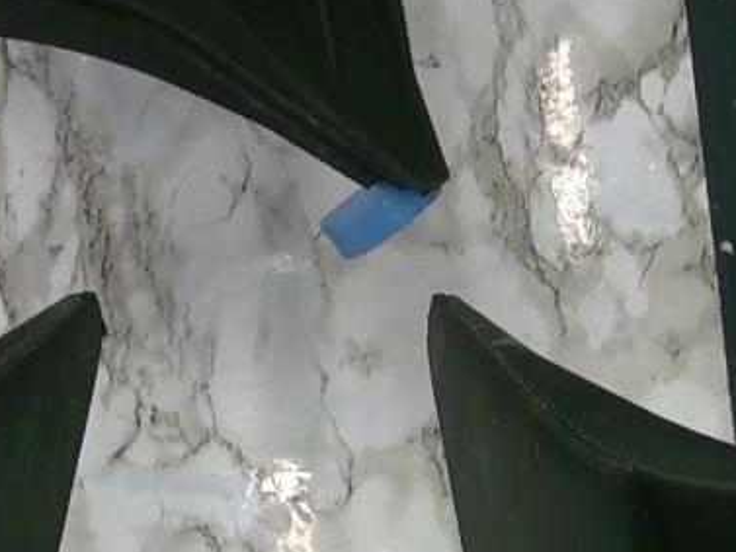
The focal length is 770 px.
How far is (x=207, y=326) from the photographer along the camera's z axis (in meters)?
0.319

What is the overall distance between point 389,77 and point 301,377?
0.533 feet

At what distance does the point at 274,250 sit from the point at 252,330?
0.035 meters

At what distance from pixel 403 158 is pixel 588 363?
0.166 metres

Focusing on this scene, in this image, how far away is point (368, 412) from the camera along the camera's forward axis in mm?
314

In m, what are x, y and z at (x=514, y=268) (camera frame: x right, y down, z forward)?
(0.059, -0.004, 0.319)

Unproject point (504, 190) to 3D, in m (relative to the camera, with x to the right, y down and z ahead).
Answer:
(0.056, -0.036, 0.323)

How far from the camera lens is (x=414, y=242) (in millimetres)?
321

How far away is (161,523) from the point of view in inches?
12.21

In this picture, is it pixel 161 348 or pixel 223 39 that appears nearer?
pixel 223 39

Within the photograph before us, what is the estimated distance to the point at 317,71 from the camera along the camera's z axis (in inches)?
6.67

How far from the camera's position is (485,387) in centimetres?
11.9

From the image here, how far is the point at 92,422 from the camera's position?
0.315m

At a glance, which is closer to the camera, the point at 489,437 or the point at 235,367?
the point at 489,437

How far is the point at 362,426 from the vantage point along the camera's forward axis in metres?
0.313

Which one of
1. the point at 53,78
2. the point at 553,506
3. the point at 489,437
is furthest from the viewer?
the point at 53,78

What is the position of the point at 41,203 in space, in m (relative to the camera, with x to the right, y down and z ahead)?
(-0.145, -0.032, 0.327)

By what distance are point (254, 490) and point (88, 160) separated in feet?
0.522

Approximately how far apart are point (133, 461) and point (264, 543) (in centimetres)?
6.3

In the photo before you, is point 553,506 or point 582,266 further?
point 582,266

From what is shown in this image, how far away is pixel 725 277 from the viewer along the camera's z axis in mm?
321

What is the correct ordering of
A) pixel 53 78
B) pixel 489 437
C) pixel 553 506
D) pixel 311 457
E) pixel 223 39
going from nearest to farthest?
pixel 553 506 → pixel 489 437 → pixel 223 39 → pixel 311 457 → pixel 53 78

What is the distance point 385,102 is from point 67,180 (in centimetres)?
20.1
